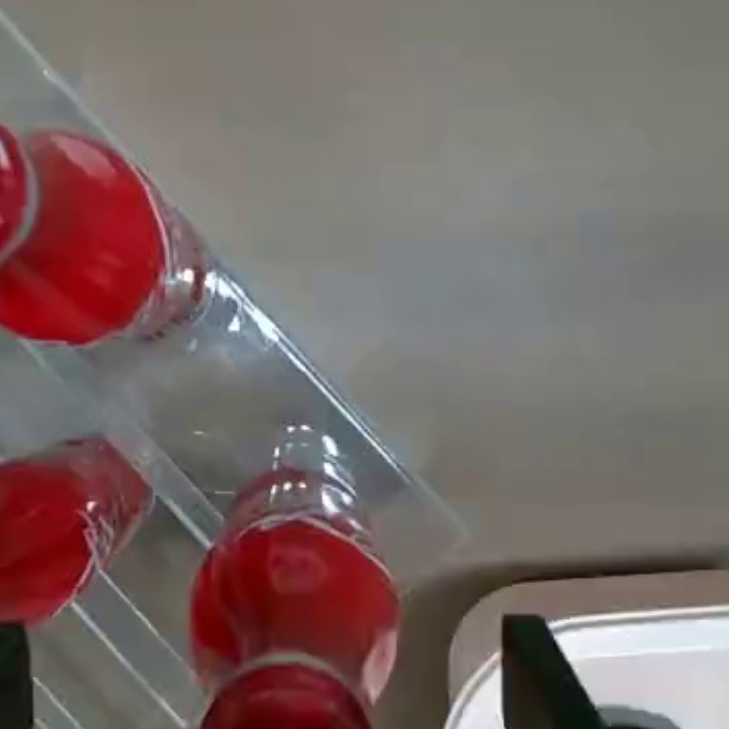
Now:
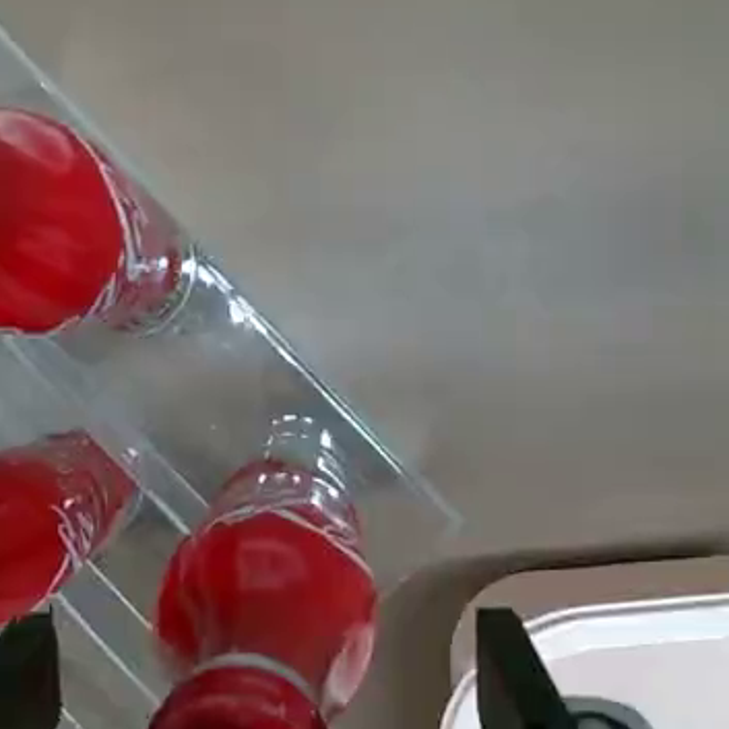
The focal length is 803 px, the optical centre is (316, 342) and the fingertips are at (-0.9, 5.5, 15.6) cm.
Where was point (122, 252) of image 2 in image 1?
[163, 270]
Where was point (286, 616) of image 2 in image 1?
[320, 618]
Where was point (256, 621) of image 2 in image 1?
[292, 623]
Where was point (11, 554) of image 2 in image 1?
[43, 556]
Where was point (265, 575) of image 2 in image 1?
[297, 579]
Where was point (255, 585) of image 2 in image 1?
[288, 589]
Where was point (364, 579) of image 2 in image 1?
[388, 584]
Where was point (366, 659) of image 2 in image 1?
[391, 661]
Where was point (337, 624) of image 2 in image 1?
[367, 627]
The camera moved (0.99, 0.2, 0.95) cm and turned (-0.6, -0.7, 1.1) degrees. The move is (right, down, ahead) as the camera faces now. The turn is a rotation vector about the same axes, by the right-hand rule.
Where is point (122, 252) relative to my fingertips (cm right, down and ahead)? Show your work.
In image 1: (163, 270)
Lens distortion: small
Without the rotation = (163, 270) rotated by (0.6, 0.7, -1.1) degrees = (172, 265)
Disparity in x = 172 - 122 = 50 px
Pixels from centre = 172 - 316 = -144 px
Depth = (focal length × move right - pixels from centre × move ahead) / disparity = (803 × 0.99 - (-144) × 0.95) / 50 = (794.97 - (-136.8)) / 50 = 931.77 / 50 = 18.6 cm
Right of the camera = (x - centre x) × depth / focal length = (122 - 316) × 18.6 / 803 = -4.5 cm
Down from the camera = (y - centre y) × depth / focal length = (252 - 342) × 18.6 / 803 = -2.1 cm
From the fingertips = (right, down, depth) - fingertips = (-4.5, -2.1, 18.6) - (-0.9, 5.5, 15.6) = (-3.6, -7.6, 3.0) cm
Would the fingertips close on that exact spot? no
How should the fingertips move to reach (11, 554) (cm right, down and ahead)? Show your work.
In image 1: (43, 556)
Lens distortion: small
Without the rotation = (43, 556) rotated by (0.6, 0.7, -1.1) degrees = (59, 551)
Disparity in x = 59 - 11 = 48 px
Pixels from centre = 59 - 316 = -257 px
Depth = (focal length × move right - pixels from centre × move ahead) / disparity = (803 × 0.99 - (-257) × 0.95) / 48 = (794.97 - (-244.15)) / 48 = 1039.12 / 48 = 21.6 cm
Right of the camera = (x - centre x) × depth / focal length = (11 - 316) × 21.6 / 803 = -8.2 cm
Down from the camera = (y - centre y) × depth / focal length = (554 - 342) × 21.6 / 803 = 5.7 cm
From the fingertips = (right, down, depth) - fingertips = (-8.2, 5.7, 21.6) - (-0.9, 5.5, 15.6) = (-7.3, 0.2, 6.0) cm
Would the fingertips close on that exact spot? no
